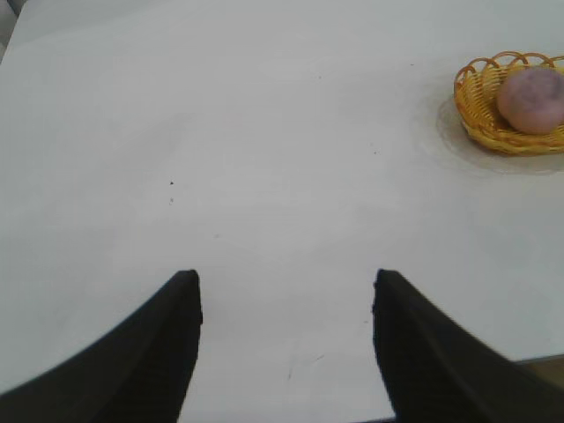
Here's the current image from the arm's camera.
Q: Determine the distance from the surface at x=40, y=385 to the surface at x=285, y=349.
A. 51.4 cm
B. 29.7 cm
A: B.
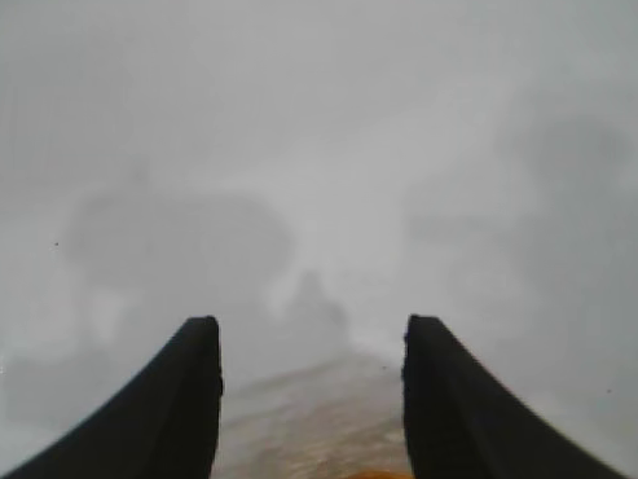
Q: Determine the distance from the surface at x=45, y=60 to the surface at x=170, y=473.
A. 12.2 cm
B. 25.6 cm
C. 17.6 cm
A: B.
